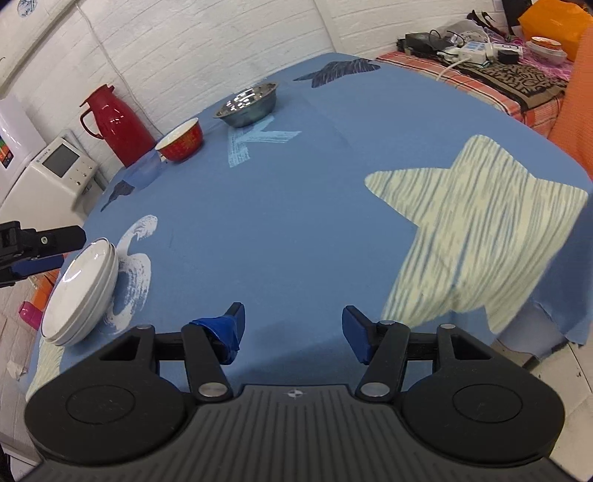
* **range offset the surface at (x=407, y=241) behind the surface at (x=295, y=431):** 15.3 cm
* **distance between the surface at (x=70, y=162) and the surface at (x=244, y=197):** 84.6 cm
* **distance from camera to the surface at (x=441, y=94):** 32.1 cm
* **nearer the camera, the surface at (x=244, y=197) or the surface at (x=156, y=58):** the surface at (x=244, y=197)
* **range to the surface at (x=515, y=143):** 21.1 cm
